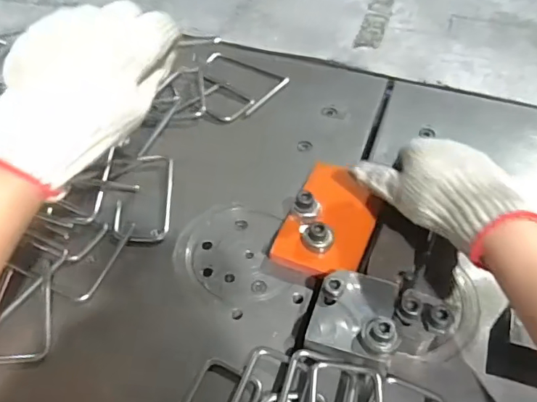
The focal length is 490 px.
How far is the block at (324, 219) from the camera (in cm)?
44.7
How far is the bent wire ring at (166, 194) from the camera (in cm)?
46.3
